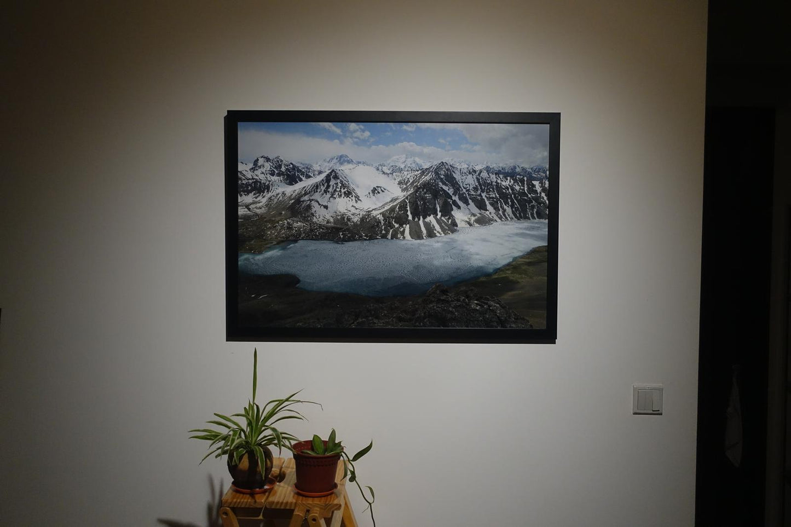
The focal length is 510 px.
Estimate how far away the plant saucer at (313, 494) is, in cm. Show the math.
Edge pixels: (294, 491), (335, 491)
Physical span: about 12.2 cm
Span in pixels = 335 - 294 = 41 px
Depth = focal length * physical span / span in pixels = 510 * 12.2 / 41 = 151.8 cm
